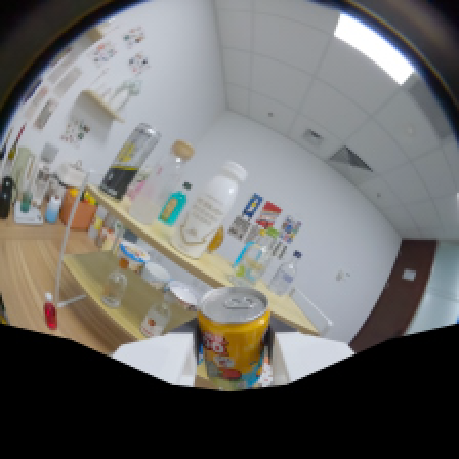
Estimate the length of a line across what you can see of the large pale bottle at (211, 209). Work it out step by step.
Physical size ≈ 4.8 cm
Edge pixels: (196, 199), (225, 218)
Size in the image = √((225 - 196)² + (218 - 199)²) = 35 px
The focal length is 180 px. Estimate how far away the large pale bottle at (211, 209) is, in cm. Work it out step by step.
Depth = focal length · physical size / size in the image = 180 · 4.8 / 35 = 24.7 cm
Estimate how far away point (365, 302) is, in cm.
194.7
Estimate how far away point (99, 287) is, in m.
0.268
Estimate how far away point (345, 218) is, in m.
2.004
